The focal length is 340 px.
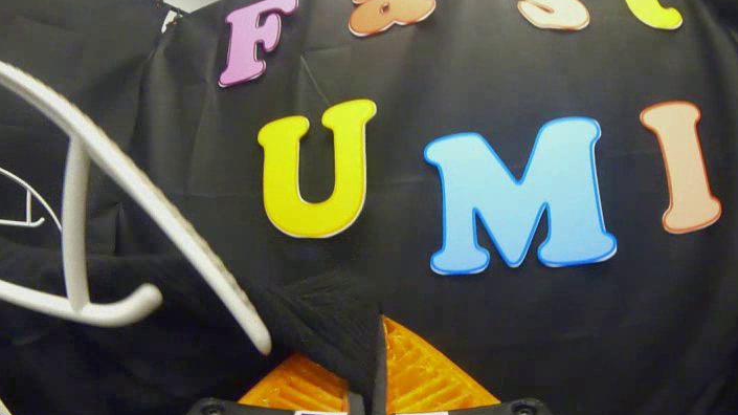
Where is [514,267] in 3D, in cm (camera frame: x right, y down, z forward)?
(26.0, 12.8, 55.5)

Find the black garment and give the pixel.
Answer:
[326, 325]

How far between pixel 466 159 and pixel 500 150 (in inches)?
2.75

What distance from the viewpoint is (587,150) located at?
0.53 meters

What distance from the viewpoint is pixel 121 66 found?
0.82 m

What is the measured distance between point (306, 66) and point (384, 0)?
0.938ft

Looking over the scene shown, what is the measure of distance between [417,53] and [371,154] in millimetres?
278

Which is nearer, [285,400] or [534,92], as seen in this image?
[285,400]

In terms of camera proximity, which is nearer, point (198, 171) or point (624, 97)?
point (624, 97)

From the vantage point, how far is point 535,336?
52.4cm

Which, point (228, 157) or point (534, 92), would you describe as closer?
point (534, 92)

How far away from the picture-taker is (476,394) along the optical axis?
3.26 inches

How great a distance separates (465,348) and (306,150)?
561 mm

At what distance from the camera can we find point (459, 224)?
0.59 meters

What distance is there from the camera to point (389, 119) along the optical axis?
2.158 ft

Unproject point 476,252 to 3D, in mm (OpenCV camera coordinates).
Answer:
(194, 94, 579)

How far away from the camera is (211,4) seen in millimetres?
918

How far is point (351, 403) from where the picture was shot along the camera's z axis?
0.08 meters
